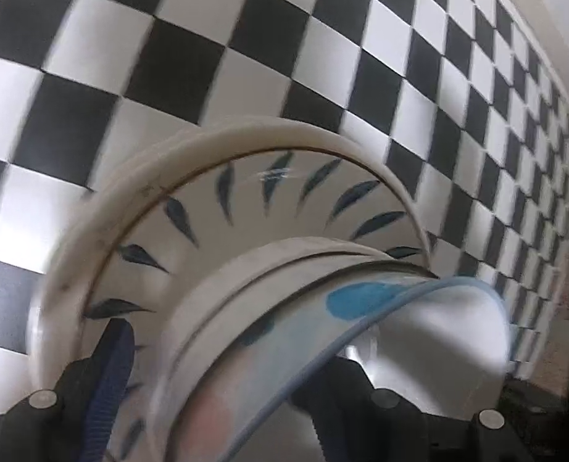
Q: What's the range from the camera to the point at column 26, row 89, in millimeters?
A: Roughly 131mm.
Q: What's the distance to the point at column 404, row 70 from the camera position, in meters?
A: Roughly 0.240m.
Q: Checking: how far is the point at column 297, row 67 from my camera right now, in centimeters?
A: Roughly 19.7cm.
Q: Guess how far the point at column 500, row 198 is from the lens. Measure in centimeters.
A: Roughly 33.4cm.
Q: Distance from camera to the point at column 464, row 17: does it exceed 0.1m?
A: Yes.
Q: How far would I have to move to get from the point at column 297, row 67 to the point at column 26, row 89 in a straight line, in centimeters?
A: Roughly 14.2cm.
